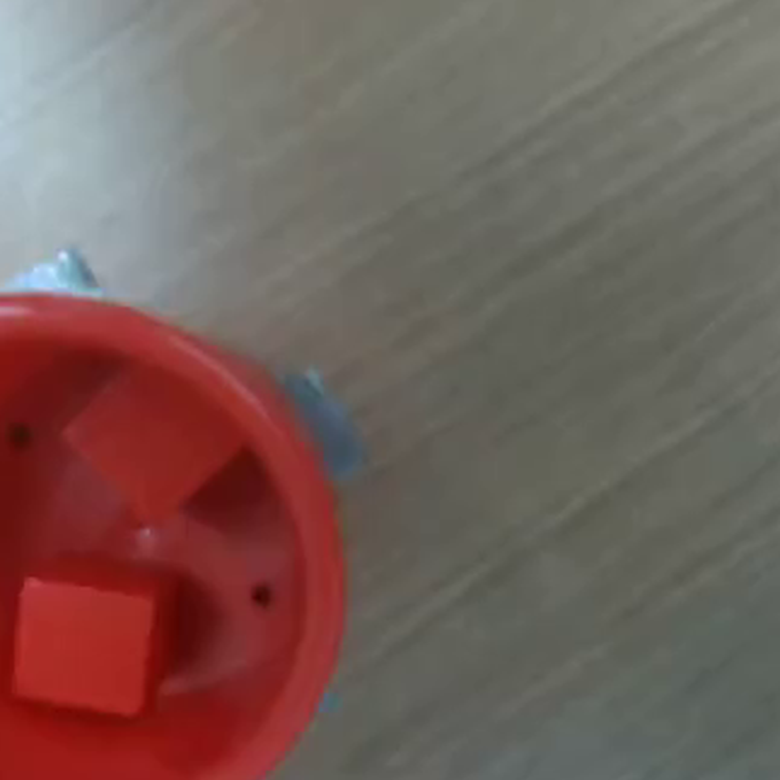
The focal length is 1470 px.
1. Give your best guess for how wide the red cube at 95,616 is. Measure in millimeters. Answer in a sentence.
A grasp on the red cube at 95,616 requires a jaw opening of about 29 millimeters.
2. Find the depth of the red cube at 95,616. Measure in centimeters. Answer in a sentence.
Along the camera's viewing axis, the red cube at 95,616 is 29 centimeters out.
